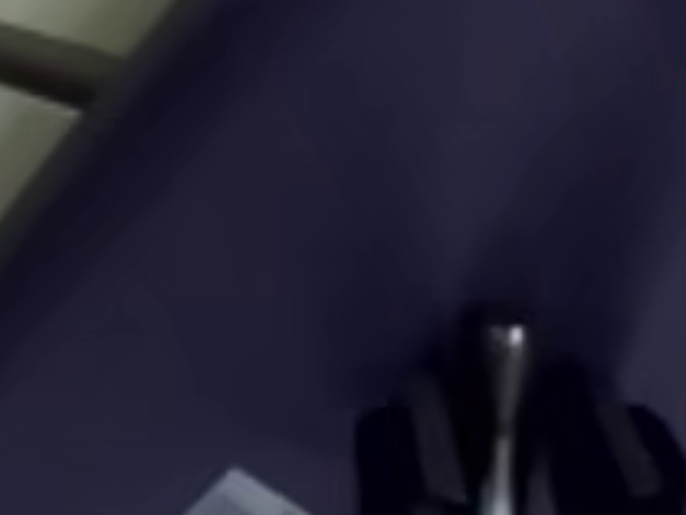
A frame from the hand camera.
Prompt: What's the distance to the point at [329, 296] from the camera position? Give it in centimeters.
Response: roughly 17.5 cm

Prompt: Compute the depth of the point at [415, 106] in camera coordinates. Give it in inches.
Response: roughly 6.4 in

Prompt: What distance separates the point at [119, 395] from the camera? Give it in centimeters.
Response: roughly 18.1 cm

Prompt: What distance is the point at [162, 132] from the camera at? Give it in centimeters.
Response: roughly 16.3 cm

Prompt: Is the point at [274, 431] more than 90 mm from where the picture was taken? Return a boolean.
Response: true

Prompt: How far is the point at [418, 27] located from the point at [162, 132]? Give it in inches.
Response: roughly 1.4 in

